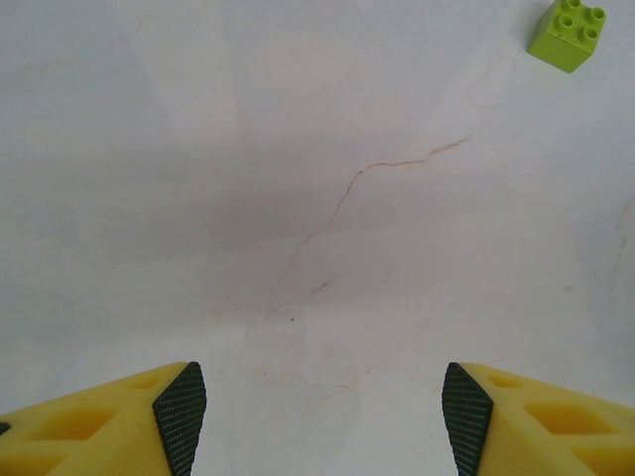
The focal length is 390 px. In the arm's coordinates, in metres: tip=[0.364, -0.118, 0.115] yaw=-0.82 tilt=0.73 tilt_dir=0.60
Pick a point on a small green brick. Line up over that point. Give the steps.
Small green brick: at (568, 34)
Going straight down, the gripper lands at: (298, 365)
Offset right in the image ≈ 0.160 m
Offset up in the image ≈ 0.186 m
Image right, in the arm's axes = (cos(yaw), sin(yaw)) = (cos(-0.82), sin(-0.82)) = (0.682, -0.731)
Image up, in the arm's axes = (-sin(yaw), cos(yaw)) = (0.731, 0.682)
Move = offset right × image right + offset up × image up = 0.160 × (0.682, -0.731) + 0.186 × (0.731, 0.682) = (0.245, 0.010) m
Goal = tip + move = (0.364, -0.118) + (0.245, 0.010) = (0.609, -0.108) m
Distance to move = √(0.245² + 0.010²) = 0.245 m
Lined up before moving (within 0.02 m)? 0.245 ≥ 0.02, so no
